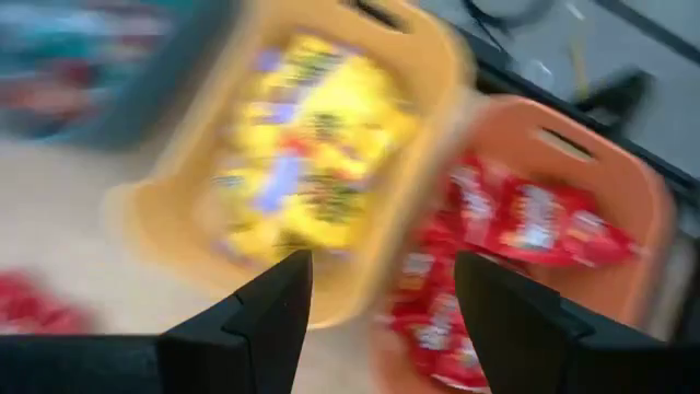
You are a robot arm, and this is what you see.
The yellow bin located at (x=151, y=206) lies ahead of the gripper tips, along the gripper axis, by 94 mm.
The sideways correction needed to align the end effector with the yellow bin is 128 mm to the left.
